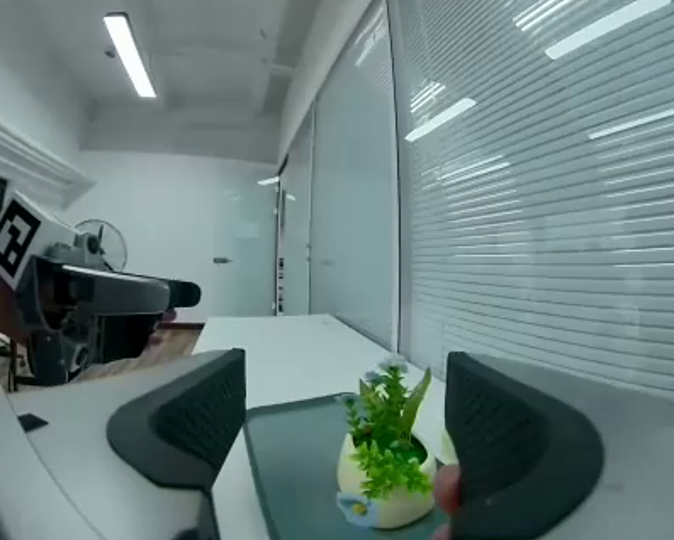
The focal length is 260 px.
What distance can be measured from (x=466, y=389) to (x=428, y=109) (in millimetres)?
727

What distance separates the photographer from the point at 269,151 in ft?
10.347

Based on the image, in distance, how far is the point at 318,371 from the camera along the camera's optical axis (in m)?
0.678

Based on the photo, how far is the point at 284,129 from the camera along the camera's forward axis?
8.926 feet

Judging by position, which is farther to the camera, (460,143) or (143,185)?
(143,185)

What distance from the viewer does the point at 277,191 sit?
3256 millimetres

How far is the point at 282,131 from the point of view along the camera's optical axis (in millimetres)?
2887

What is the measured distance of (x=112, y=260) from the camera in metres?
2.358

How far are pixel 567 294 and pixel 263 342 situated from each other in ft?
2.800

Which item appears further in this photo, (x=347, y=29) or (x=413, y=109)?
(x=347, y=29)

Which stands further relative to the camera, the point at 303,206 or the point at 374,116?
the point at 303,206

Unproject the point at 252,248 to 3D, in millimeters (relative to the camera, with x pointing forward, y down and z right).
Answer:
(3205, -252, -1089)

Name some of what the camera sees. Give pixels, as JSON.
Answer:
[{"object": "tray", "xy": [304, 508]}, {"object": "plant", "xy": [387, 469]}]

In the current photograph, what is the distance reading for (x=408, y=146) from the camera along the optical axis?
69.2cm

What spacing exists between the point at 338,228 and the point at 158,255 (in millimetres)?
2656

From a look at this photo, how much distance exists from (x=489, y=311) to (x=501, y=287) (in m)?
0.060

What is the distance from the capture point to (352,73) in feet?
3.340

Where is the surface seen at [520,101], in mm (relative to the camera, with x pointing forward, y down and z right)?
(350, -310, 353)
